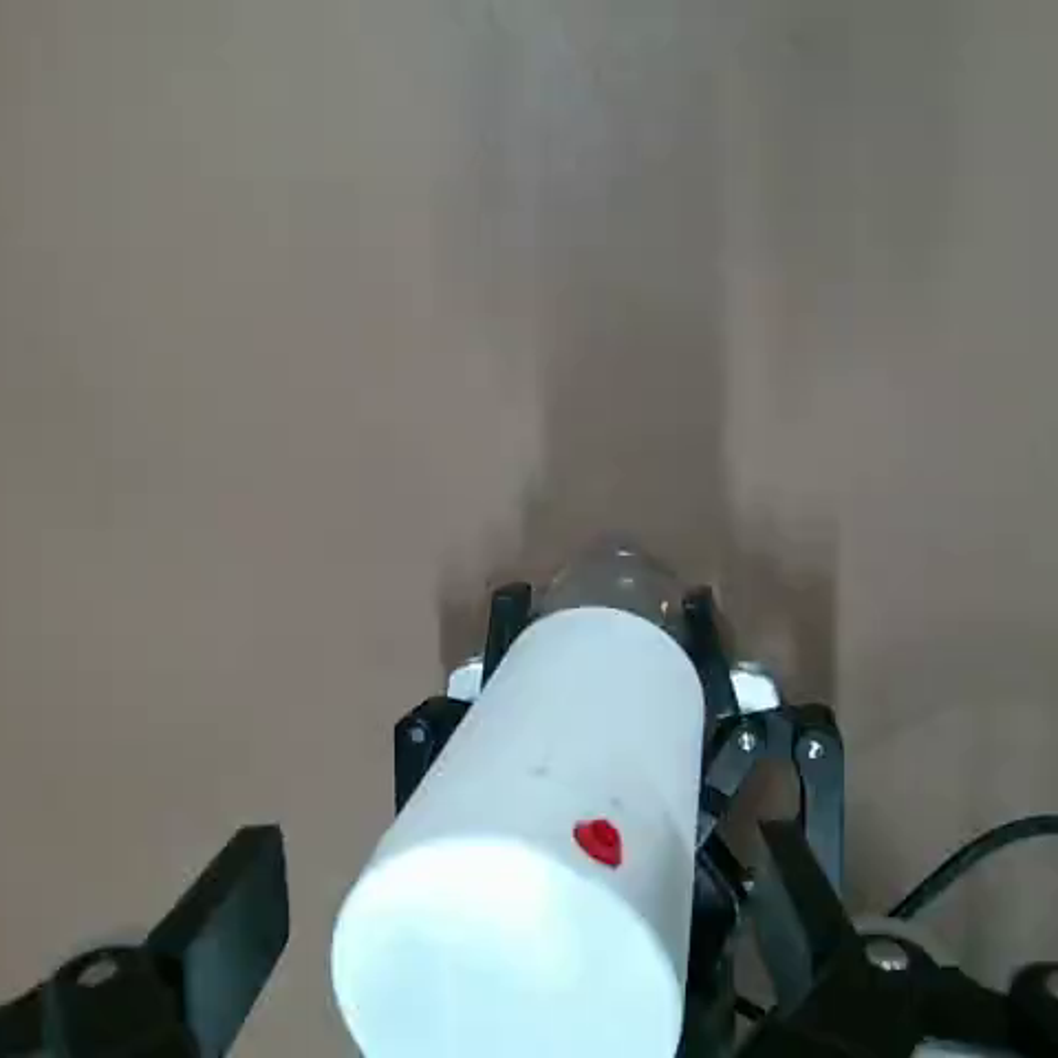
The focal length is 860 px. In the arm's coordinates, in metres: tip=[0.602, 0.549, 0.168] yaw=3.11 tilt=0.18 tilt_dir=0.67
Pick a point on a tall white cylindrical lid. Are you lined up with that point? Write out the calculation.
Tall white cylindrical lid: pixel (514, 920)
Spot straight below the gripper: (527, 831)
Gap right in the picture ≈ 0.002 m
Gap up in the picture ≈ -0.001 m
Picture right, in the arm's axes = (cos(yaw), sin(yaw)) = (cos(3.11), sin(3.11)) = (-1.000, 0.032)
Picture up, in the arm's axes = (-sin(yaw), cos(yaw)) = (-0.032, -1.000)
Move = gap right × picture right + gap up × picture up = 0.002 × (-1.000, 0.032) + (-0.001) × (-0.032, -1.000) = (-0.002, 0.001) m
Target = tip + move = (0.602, 0.549) + (-0.002, 0.001) = (0.600, 0.550) m
Distance to move = √((-0.002)² + 0.001²) = 0.002 m
Lined up (within 0.02 m)? 0.002 < 0.02, so yes
